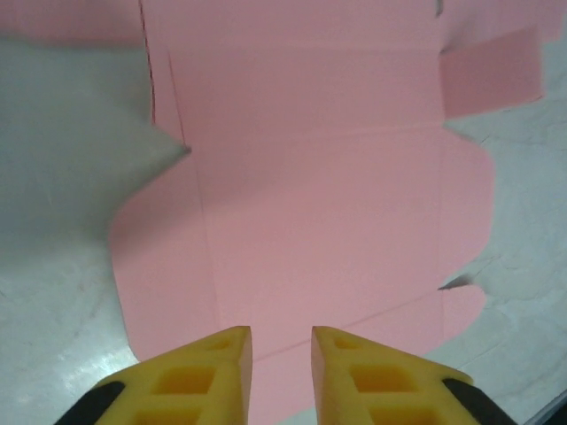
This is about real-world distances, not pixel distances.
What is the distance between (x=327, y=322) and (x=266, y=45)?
5.51 inches

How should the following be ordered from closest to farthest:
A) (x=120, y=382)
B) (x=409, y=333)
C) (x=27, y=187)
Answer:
1. (x=120, y=382)
2. (x=27, y=187)
3. (x=409, y=333)

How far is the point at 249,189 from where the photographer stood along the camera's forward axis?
0.512 ft

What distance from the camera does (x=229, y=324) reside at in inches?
6.34

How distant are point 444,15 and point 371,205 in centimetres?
11.4

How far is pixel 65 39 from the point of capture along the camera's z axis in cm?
11.9

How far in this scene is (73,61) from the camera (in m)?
0.121

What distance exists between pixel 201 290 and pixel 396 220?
0.373ft

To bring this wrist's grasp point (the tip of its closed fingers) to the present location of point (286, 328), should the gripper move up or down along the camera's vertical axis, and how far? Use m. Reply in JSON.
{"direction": "down", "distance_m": 0.023}

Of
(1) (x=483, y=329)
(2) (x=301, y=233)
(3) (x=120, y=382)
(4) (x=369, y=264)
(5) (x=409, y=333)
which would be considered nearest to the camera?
(3) (x=120, y=382)

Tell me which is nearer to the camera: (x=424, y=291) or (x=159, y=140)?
(x=159, y=140)

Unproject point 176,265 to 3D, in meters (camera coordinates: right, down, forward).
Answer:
(-0.043, 0.022, 0.147)

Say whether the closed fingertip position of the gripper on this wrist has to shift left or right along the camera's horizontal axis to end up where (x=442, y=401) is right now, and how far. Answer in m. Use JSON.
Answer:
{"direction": "right", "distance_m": 0.026}

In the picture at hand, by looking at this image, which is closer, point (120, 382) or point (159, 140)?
point (120, 382)

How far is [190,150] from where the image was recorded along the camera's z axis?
0.143 m

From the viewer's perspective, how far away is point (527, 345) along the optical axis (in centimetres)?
27.8

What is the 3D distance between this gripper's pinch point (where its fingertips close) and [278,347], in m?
0.088

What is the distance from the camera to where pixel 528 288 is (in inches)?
10.48

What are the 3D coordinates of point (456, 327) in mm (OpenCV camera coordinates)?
(121, 77, 235)

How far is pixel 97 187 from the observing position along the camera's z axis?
130 millimetres

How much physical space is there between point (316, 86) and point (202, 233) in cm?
8.6

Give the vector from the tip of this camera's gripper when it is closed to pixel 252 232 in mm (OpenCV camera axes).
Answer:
(-12, -27, 67)

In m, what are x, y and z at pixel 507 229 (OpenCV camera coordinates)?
(0.162, 0.011, 0.244)

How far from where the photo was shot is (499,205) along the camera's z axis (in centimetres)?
23.6

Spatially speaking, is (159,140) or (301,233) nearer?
(159,140)

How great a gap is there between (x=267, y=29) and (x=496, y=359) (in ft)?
0.916

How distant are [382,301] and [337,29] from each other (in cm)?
14.7
